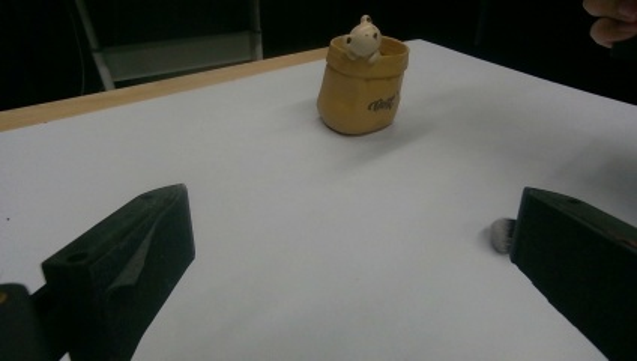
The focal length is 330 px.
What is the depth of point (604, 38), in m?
0.25
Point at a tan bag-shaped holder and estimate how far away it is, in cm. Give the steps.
Pixel: (359, 94)
Edges: (324, 76), (399, 92)
Apparent size = √((399 − 324)² + (92 − 76)²) = 77 px
Real size ≈ 7.3 cm
Depth = focal length × real size ÷ apparent size = 330 × 7.3 ÷ 77 = 31.3 cm
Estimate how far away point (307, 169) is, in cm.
27.9
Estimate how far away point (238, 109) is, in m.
0.36
